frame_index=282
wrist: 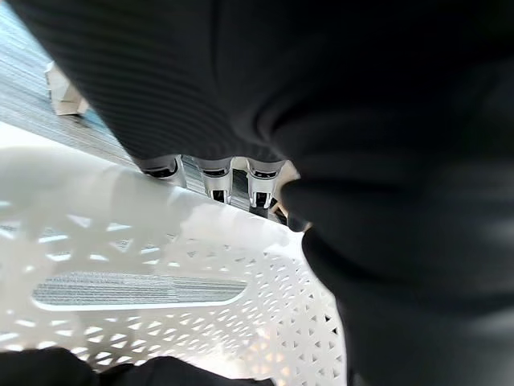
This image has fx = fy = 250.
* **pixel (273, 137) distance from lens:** 2.9 inches
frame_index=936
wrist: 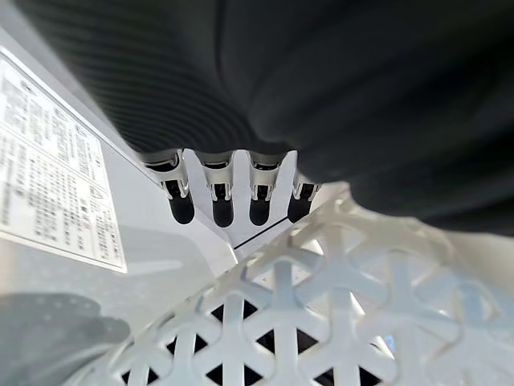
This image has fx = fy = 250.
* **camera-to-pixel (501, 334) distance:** 3.0 inches
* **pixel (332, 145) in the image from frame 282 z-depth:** 2.4 inches
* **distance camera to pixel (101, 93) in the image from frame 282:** 2.6 inches
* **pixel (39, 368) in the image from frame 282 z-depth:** 3.1 inches
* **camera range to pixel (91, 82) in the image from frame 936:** 2.5 inches
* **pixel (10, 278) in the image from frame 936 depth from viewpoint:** 4.8 inches
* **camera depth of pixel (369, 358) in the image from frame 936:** 3.0 inches
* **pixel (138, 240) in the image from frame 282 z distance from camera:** 4.2 inches
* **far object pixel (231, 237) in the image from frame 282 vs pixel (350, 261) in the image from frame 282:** Pixel (231, 237) in the image from frame 282
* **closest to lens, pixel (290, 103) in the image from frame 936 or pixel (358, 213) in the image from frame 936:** Pixel (290, 103) in the image from frame 936
